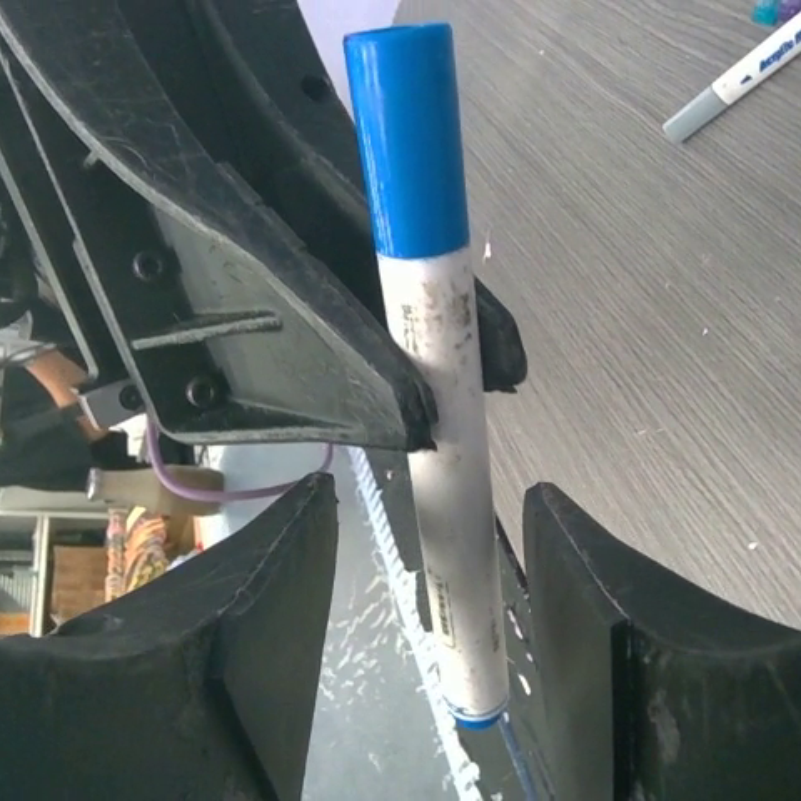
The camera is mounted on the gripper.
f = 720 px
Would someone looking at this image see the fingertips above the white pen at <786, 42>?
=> no
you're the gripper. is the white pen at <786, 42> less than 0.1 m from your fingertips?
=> no
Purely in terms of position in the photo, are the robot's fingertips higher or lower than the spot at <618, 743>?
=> higher
